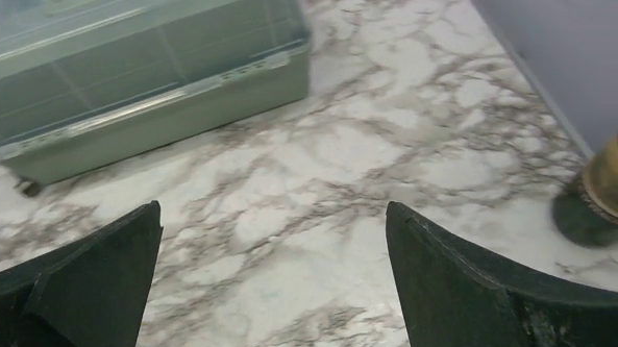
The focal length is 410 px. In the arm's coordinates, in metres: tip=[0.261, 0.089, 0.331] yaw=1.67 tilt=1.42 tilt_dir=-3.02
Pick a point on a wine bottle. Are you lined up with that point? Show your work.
Wine bottle: pixel (587, 204)
Going straight down, the gripper lands at: (337, 339)
Error right in the picture ~ 0.242 m
Error up in the picture ~ 0.096 m
Picture right, in the arm's axes = (cos(yaw), sin(yaw)) = (cos(1.67), sin(1.67)) = (-0.099, 0.995)
Picture up, in the arm's axes = (-sin(yaw), cos(yaw)) = (-0.995, -0.099)
Move = error right * picture right + error up * picture up = 0.242 * (-0.099, 0.995) + 0.096 * (-0.995, -0.099) = (-0.119, 0.231) m
New position = tip + move = (0.261, 0.089) + (-0.119, 0.231) = (0.142, 0.320) m
Distance to move = sqrt((-0.119)**2 + 0.231**2) = 0.260 m
Lined up (within 0.02 m)? 0.260 >= 0.02, so no
